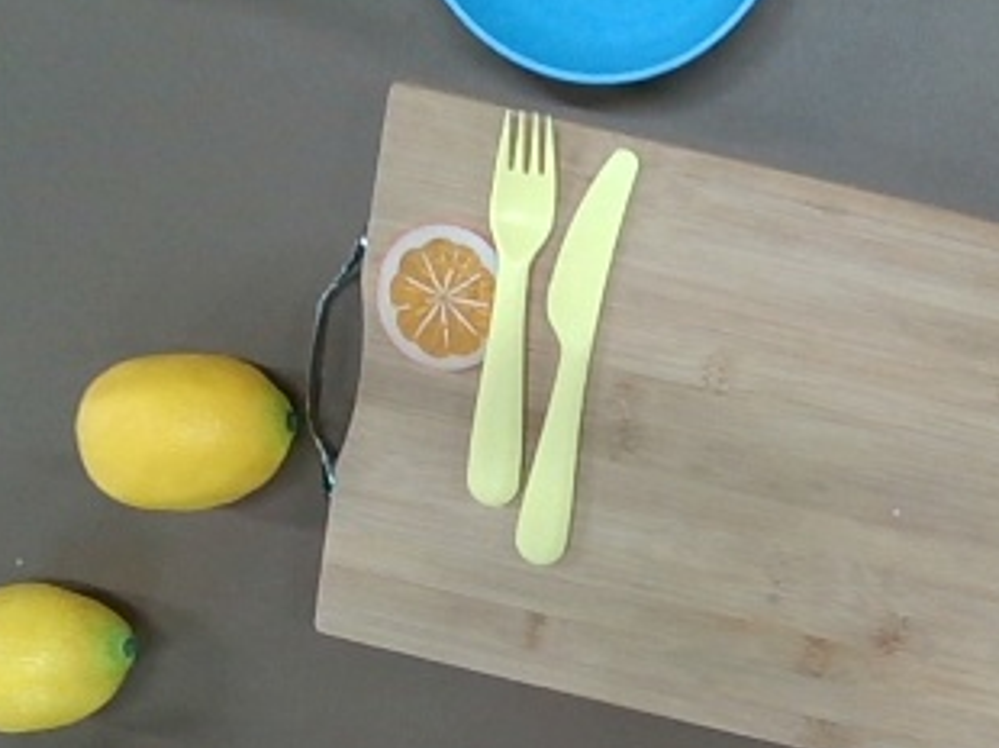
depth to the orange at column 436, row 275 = 50.0 centimetres
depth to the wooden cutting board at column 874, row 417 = 51.1 centimetres
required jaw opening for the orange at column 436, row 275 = 4.6 centimetres
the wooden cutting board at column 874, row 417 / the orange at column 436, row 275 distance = 18.6 centimetres
